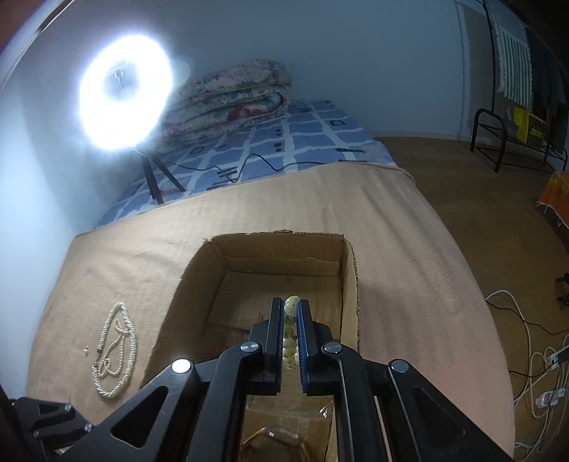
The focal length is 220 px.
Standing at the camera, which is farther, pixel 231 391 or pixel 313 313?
pixel 313 313

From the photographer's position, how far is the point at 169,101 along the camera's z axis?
0.74 m

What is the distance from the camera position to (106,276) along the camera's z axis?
34.9 cm

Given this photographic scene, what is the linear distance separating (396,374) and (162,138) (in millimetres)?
1201

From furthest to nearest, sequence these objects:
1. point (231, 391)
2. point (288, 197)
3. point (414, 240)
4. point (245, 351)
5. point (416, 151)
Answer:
point (416, 151), point (288, 197), point (414, 240), point (245, 351), point (231, 391)

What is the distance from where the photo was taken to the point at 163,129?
2.750 feet

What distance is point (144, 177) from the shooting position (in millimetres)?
785

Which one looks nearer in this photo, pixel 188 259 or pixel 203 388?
pixel 203 388

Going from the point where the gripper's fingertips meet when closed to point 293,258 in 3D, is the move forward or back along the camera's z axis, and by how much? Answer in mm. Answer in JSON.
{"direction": "forward", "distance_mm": 127}

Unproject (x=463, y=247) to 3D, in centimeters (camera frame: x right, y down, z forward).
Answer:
(64.8, -0.2, 60.9)

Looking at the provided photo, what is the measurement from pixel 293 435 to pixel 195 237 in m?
0.34

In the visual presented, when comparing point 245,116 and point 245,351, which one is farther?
point 245,116

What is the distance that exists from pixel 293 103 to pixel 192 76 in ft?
2.20

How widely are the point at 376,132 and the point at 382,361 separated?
1625mm

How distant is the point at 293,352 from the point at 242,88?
3.269ft

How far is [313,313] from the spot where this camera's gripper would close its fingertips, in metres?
0.11

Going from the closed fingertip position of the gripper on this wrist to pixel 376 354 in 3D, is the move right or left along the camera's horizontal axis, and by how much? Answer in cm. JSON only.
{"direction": "right", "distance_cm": 8.9}

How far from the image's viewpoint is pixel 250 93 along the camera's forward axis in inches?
30.73

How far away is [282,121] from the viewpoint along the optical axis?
34.12 inches

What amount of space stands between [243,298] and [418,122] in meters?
1.78

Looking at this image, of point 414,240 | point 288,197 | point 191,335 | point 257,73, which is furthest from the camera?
point 257,73

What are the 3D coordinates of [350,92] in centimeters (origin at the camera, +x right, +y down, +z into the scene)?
(43.0, -104.5, 115.4)

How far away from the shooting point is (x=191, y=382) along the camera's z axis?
0.06 m

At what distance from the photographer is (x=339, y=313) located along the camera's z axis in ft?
0.72

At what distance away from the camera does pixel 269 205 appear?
38.6 centimetres

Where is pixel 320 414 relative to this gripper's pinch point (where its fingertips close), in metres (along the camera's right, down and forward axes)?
(0.030, 0.114, 0.025)

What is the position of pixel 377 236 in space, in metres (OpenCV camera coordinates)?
(0.129, -0.016, 0.293)
